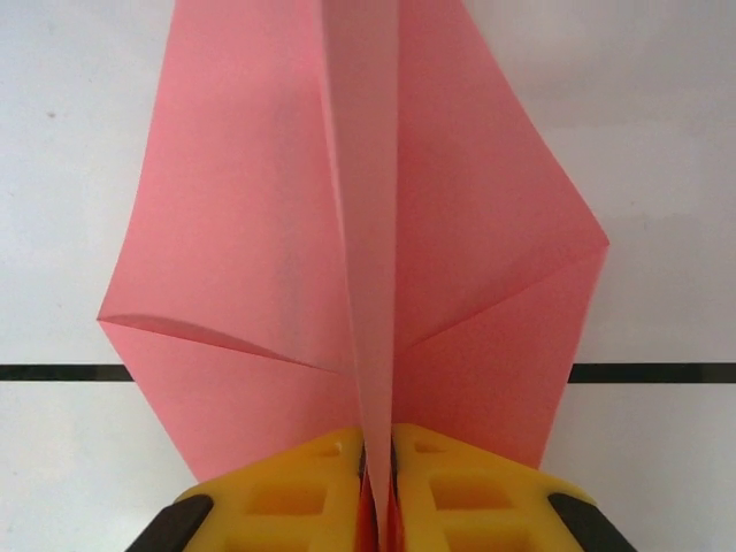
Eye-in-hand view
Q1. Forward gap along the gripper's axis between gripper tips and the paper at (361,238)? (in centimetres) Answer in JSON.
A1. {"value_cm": 2.0}

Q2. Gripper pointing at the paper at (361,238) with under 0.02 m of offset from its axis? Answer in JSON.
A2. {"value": false}

